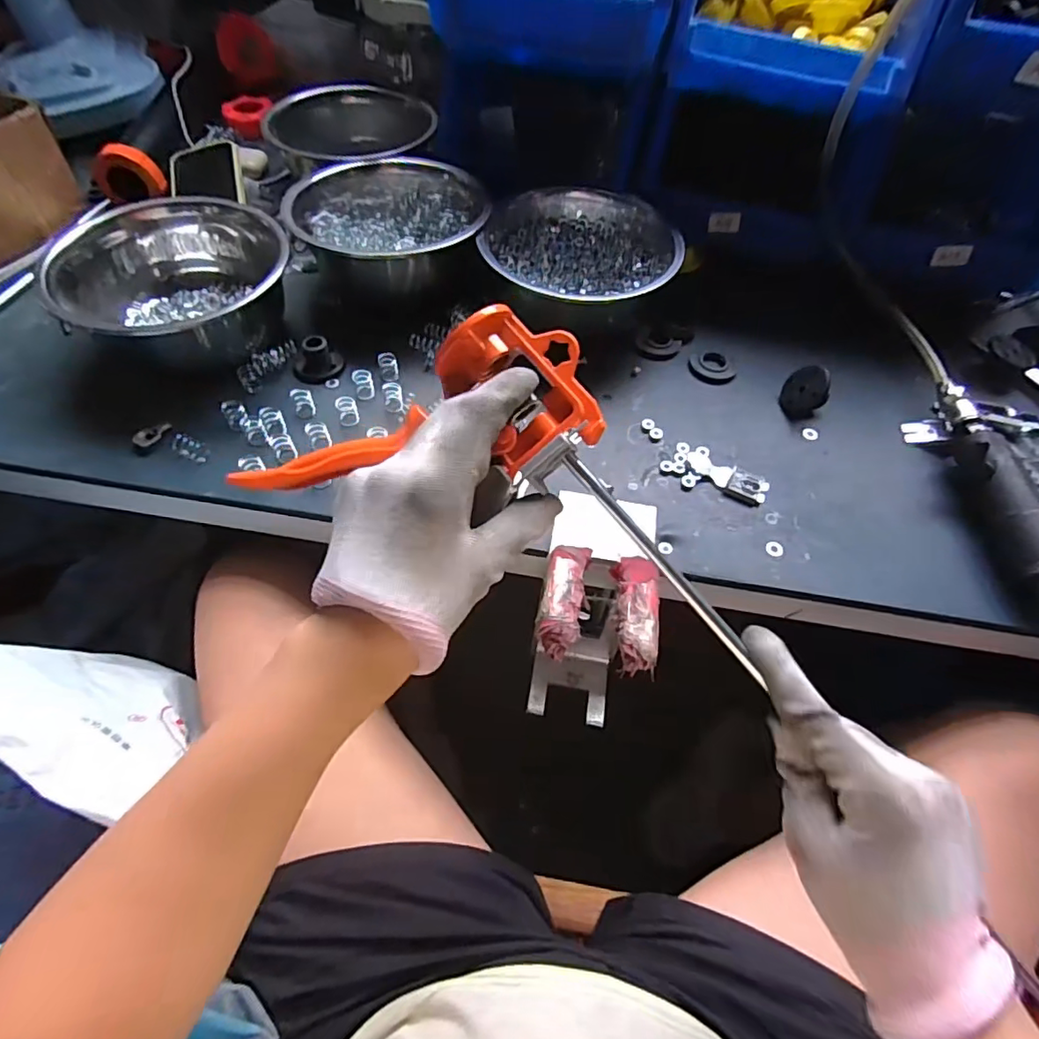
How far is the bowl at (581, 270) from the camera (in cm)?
52.2
